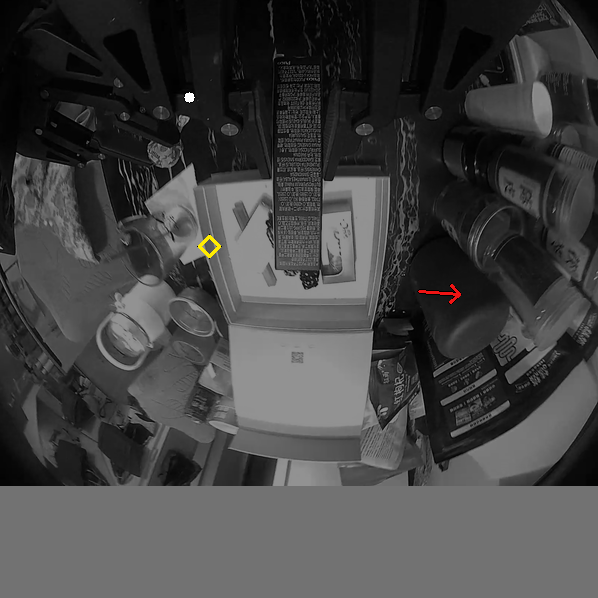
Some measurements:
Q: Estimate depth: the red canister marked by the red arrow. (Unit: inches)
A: 7.7
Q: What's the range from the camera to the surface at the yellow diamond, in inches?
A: 11.2
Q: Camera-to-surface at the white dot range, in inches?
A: 2.5
